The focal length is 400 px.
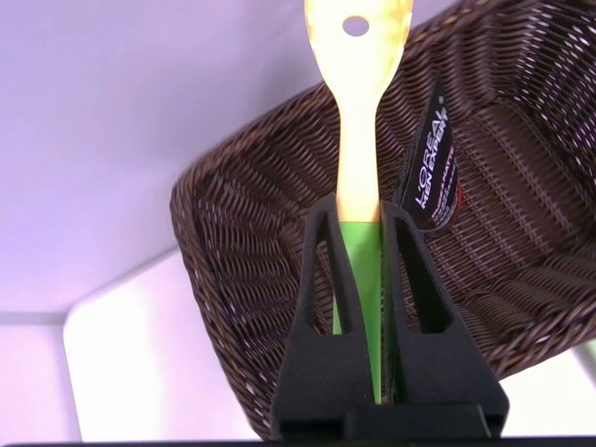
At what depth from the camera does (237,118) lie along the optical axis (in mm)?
267

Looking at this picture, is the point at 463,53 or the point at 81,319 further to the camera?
the point at 81,319

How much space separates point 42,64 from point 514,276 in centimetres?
31.3

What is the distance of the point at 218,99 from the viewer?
24.7cm

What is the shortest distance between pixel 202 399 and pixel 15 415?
15.7cm

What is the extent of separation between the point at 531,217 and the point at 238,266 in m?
0.22

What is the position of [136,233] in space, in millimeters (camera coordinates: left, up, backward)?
(140, -9, -360)

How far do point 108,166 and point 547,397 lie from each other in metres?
0.34

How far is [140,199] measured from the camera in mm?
317

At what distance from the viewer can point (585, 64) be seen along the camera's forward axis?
0.24 metres

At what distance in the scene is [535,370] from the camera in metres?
0.27

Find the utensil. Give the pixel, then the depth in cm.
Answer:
[357,154], 13.0 cm

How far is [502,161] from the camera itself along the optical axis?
0.30m

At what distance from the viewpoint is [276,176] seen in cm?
30.3

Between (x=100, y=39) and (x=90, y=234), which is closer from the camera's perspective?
(x=100, y=39)

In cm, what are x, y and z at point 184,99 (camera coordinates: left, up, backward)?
(6.5, 7.2, -23.9)

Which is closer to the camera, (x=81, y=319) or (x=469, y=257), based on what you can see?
(x=469, y=257)

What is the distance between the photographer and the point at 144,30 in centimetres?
19.3
